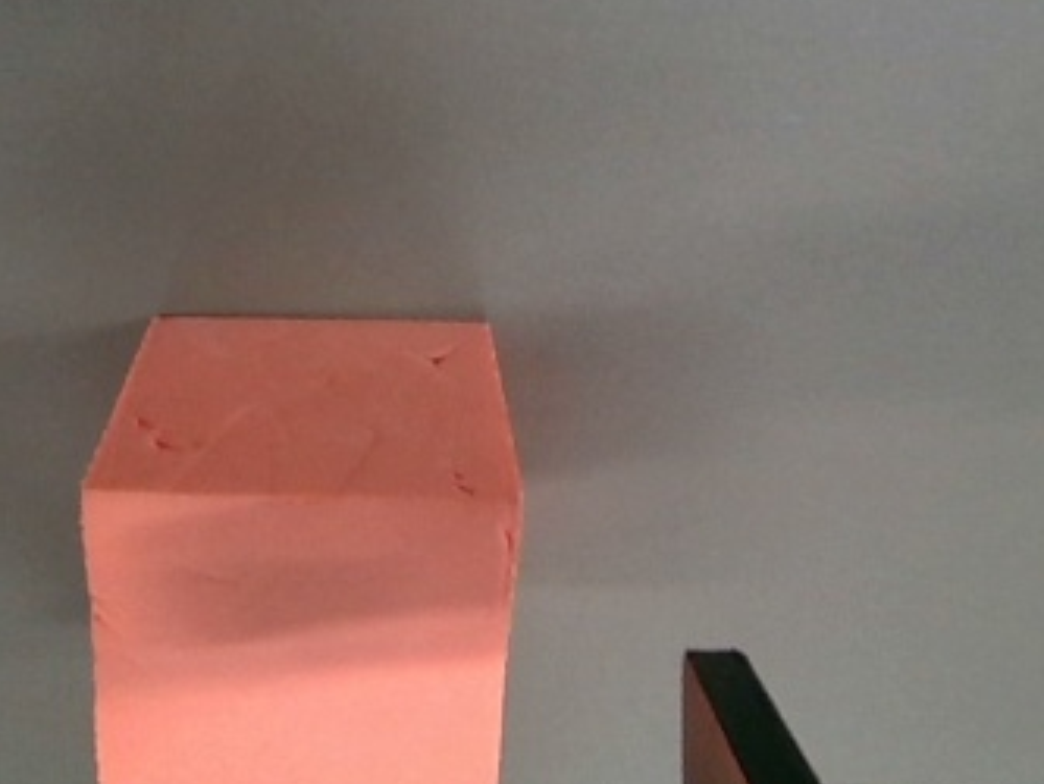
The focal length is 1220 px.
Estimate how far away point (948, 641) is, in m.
0.26
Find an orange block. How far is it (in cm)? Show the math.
Position in the image: (305, 487)
Edge pixels: (87, 568), (511, 576)
Apparent size = √((511 − 87)² + (576 − 568)²) = 424 px
True size ≈ 6.1 cm
Distance from the camera = focal length × true size / apparent size = 1220 × 6.1 / 424 = 17.6 cm
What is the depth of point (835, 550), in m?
0.25
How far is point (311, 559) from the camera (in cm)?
17.4
